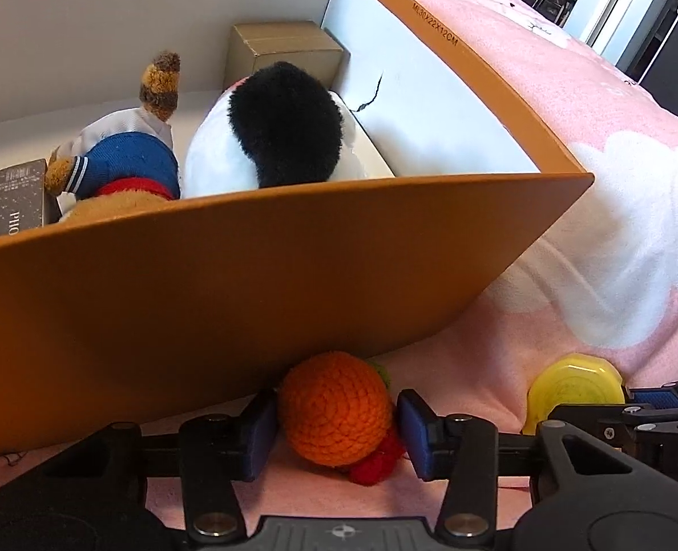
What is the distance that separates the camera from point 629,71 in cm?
152.4

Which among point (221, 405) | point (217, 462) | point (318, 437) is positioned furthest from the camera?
point (221, 405)

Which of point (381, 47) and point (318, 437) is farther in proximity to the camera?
point (381, 47)

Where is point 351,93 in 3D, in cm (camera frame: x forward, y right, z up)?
(27.3, 0.8, 12.4)

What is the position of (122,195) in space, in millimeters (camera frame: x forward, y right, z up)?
(139, -78, 30)

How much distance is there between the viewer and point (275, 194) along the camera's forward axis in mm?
76

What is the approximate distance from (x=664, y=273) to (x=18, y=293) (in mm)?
263

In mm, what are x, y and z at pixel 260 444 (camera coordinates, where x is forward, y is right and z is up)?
(109, -22, -46)

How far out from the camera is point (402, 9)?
0.21 m

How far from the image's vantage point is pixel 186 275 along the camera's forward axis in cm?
8.5

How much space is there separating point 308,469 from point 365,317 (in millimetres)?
61

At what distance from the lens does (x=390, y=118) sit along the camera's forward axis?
0.24 meters

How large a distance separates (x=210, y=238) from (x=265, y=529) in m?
0.05

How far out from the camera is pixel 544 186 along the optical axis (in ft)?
0.39

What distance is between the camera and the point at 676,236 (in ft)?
0.58

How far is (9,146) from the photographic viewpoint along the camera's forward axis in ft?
0.67

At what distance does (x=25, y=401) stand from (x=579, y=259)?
0.24 metres

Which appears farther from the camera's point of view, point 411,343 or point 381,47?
point 381,47

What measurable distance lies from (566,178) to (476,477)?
0.10 meters

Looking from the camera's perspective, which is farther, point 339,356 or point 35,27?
point 35,27

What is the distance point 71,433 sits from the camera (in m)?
0.13

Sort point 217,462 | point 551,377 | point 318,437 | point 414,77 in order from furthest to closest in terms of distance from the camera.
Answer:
point 414,77 > point 551,377 > point 318,437 > point 217,462
